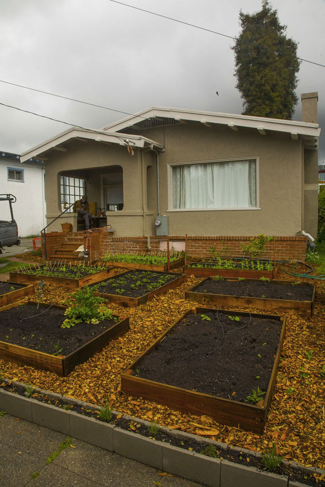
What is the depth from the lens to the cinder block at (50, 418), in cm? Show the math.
Edge pixels: (30, 402), (70, 435)
Real size across the view ≈ 44.3 cm
Apparent size = sqrt((70 - 30)^2 + (435 - 402)^2) = 52 px
Focal length ≈ 330 px
Depth = focal length * real size / apparent size = 330 * 44.3 / 52 = 281.1 cm
